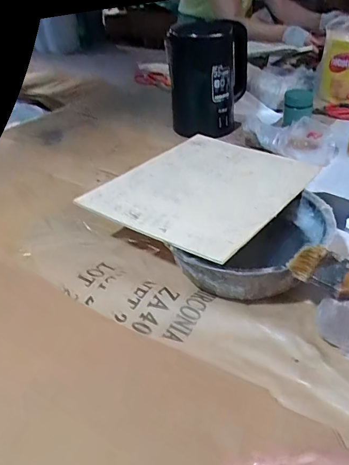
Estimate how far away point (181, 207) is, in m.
0.592
